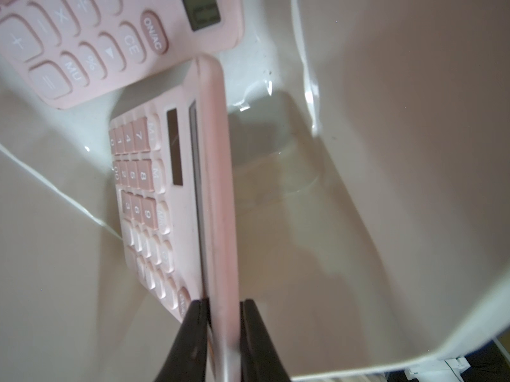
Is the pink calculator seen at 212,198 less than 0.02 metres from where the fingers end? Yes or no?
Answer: No
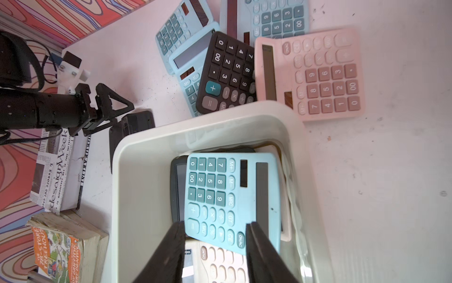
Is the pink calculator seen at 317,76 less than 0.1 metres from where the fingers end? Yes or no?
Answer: No
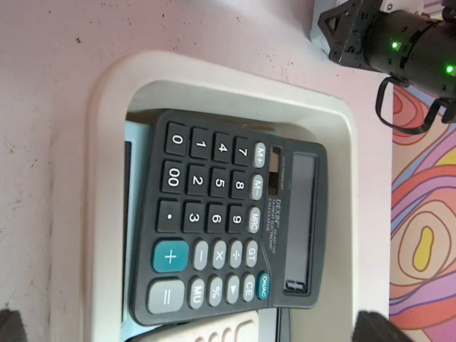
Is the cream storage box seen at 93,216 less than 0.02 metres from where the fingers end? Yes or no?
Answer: No
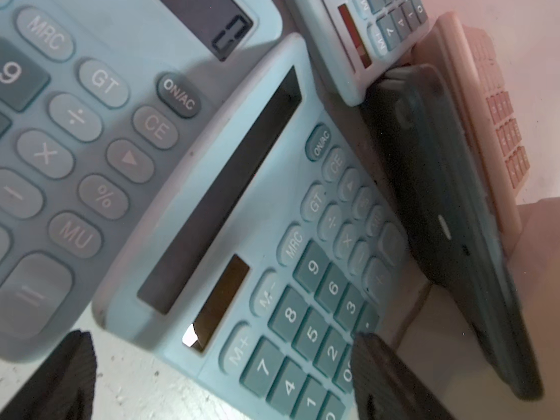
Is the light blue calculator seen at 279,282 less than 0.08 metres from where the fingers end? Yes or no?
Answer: Yes
